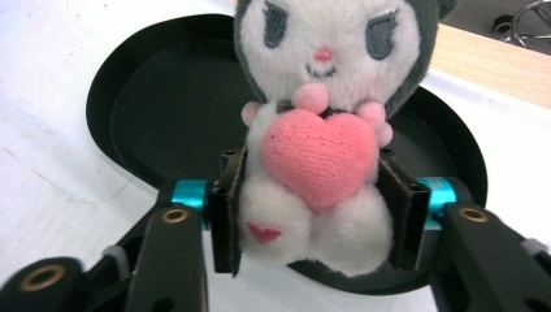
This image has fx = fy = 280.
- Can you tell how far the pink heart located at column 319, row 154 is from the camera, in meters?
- That's 0.057 m.
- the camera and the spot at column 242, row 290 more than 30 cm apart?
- no
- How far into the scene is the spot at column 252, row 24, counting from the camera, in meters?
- That's 0.068 m.
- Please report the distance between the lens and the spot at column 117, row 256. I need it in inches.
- Depth: 2.5 in.
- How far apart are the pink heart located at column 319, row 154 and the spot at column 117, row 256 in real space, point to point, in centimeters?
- Approximately 5.1 cm.
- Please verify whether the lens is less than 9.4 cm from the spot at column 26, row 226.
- no
